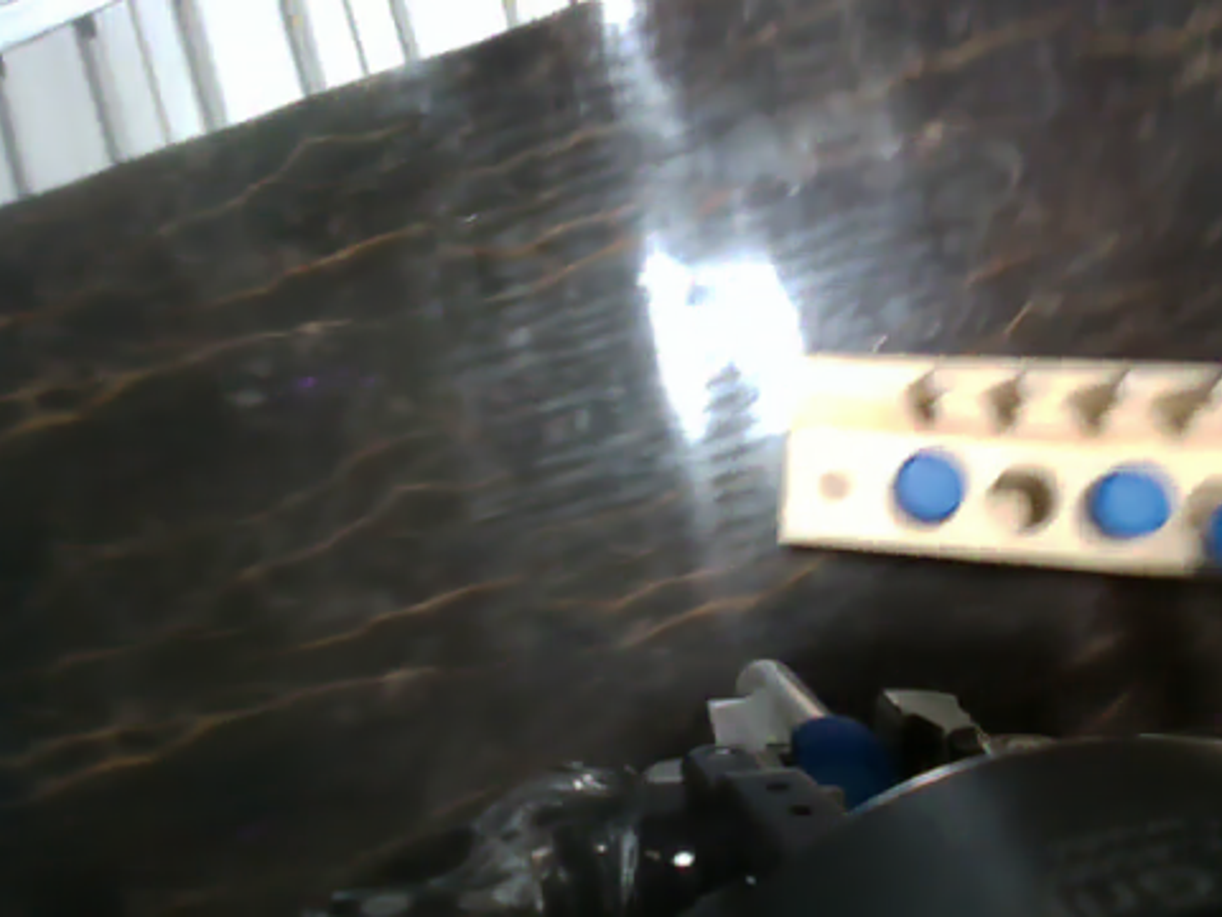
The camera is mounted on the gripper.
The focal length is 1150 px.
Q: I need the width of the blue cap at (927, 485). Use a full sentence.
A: The estimated width of the blue cap at (927, 485) is 2.0 cm.
